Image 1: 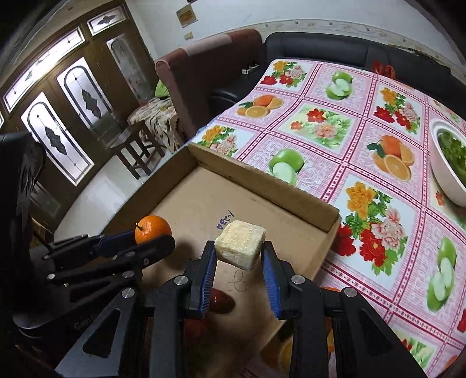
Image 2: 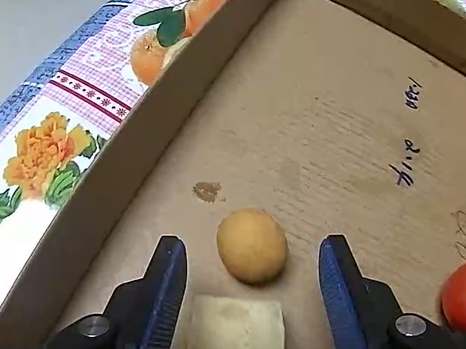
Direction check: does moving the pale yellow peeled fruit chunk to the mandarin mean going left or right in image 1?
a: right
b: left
b: left
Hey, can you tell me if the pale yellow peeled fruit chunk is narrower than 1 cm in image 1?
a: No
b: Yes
a: No
